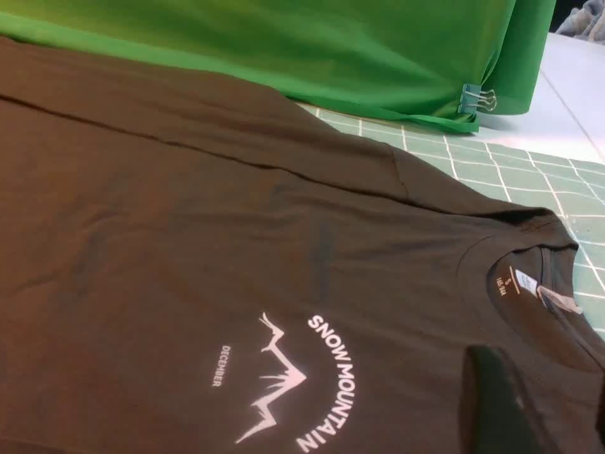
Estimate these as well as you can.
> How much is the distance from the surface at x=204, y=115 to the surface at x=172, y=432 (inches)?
13.3 in
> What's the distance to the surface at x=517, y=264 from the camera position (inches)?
15.1 in
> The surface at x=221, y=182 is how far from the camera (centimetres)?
44.8 cm
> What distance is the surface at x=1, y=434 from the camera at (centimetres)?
25.2 cm
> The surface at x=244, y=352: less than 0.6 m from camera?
yes
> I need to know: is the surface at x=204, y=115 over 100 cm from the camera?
no
